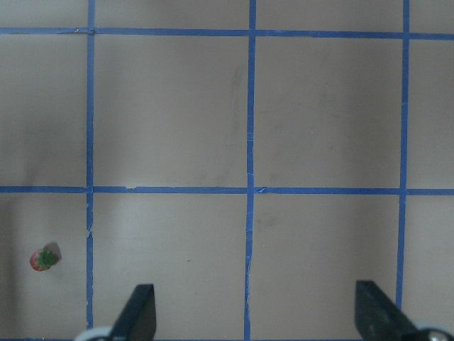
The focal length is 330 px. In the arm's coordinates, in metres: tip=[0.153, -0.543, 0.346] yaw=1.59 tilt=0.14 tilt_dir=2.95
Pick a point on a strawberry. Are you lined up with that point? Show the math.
Strawberry: at (43, 259)
Going straight down, the gripper lands at: (232, 216)
Error right in the image: about -0.277 m
Error up in the image: about -0.055 m
Image right, in the arm's axes = (cos(yaw), sin(yaw)) = (cos(1.59), sin(1.59)) = (-0.019, 1.000)
Image up, in the arm's axes = (-sin(yaw), cos(yaw)) = (-1.000, -0.019)
Move = error right * image right + error up * image up = -0.277 * (-0.019, 1.000) + (-0.055) * (-1.000, -0.019) = (0.060, -0.276) m
Target = tip + move = (0.153, -0.543) + (0.060, -0.276) = (0.213, -0.819) m
Distance to move = sqrt(0.060^2 + (-0.276)^2) = 0.282 m
Lined up (within 0.02 m)? 0.282 >= 0.02, so no
